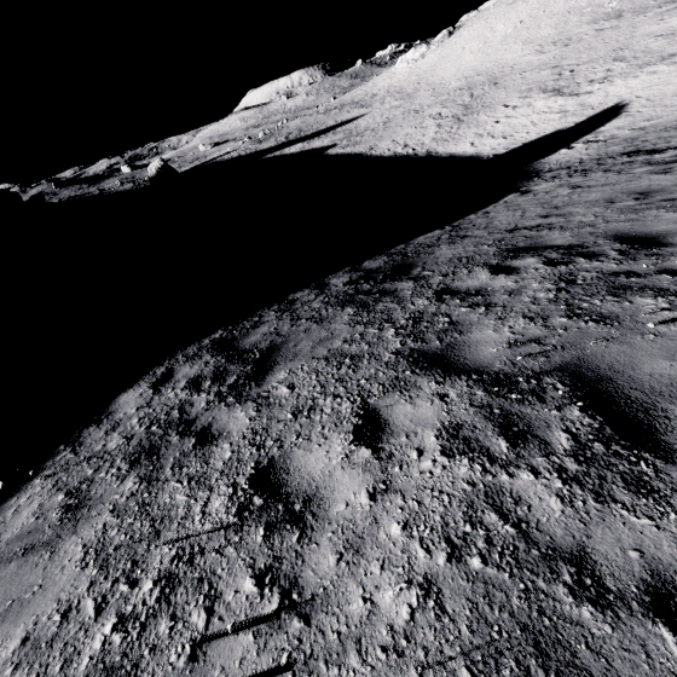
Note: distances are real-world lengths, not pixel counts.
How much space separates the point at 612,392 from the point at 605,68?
41.0 meters

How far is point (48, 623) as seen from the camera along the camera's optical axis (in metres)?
2.95

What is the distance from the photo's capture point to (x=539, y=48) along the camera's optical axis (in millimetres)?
45957

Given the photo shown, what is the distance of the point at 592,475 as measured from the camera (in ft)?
8.37

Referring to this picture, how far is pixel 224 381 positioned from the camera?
556 cm

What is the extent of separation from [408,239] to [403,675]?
11.4 metres

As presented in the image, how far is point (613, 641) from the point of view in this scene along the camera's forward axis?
72.7 inches

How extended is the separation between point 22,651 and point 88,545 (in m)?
0.79

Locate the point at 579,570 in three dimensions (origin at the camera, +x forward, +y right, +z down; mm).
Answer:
(2128, 1302, 1243)

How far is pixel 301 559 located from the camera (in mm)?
2714

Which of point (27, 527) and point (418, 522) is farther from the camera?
point (27, 527)

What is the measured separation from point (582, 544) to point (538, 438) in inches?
32.5

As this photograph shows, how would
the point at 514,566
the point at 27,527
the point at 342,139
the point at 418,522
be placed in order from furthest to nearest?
the point at 342,139, the point at 27,527, the point at 418,522, the point at 514,566

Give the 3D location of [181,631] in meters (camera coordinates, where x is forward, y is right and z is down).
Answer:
(2.56, -1.00, 1.87)

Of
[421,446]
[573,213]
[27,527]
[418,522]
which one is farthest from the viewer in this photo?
[573,213]

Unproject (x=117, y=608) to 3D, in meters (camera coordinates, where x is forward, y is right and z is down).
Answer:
(2.88, -1.59, 1.94)

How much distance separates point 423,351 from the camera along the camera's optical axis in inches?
181

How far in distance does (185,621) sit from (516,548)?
2157mm

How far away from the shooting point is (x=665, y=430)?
8.59ft

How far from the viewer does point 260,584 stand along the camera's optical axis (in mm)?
2654

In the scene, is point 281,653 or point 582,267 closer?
point 281,653

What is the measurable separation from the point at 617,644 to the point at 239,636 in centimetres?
200
